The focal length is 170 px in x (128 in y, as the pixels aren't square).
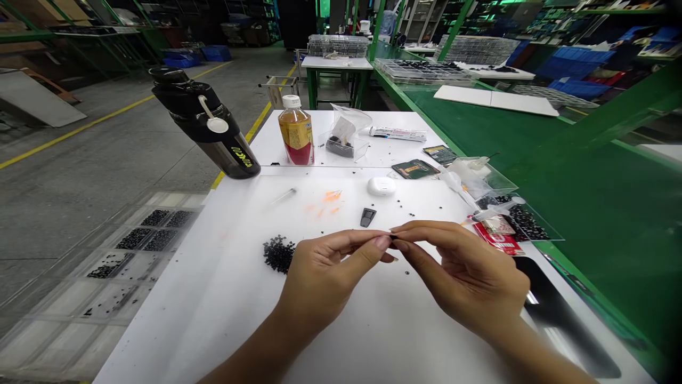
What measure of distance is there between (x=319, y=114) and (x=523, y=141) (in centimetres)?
76.5

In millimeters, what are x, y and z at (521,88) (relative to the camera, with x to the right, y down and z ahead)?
(1770, -1288, 1567)

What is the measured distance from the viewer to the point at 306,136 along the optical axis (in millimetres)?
349

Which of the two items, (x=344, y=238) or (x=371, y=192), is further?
(x=371, y=192)

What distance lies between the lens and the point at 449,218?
0.31 meters

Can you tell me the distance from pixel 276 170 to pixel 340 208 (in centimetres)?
20.8

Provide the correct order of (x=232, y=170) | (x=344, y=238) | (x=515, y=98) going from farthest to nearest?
1. (x=515, y=98)
2. (x=232, y=170)
3. (x=344, y=238)

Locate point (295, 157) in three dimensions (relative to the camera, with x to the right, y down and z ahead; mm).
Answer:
(-94, -105, 392)

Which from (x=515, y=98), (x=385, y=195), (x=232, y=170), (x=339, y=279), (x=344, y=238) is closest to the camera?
(x=339, y=279)

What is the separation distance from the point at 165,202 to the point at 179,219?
0.450 ft

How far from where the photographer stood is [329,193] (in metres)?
0.34

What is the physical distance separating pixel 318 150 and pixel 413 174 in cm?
27.0

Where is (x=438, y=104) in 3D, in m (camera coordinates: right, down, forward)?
(0.502, -0.554, 0.800)

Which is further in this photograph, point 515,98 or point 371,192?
point 515,98

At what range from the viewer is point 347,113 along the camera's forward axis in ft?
1.20

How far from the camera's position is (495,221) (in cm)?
29.2

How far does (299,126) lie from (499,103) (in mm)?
1151

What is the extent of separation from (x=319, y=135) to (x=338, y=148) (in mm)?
93

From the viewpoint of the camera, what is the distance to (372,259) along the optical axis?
0.14m

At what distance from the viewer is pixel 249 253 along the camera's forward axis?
250 mm

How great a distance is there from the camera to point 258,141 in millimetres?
498

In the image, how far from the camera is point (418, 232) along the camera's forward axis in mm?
139
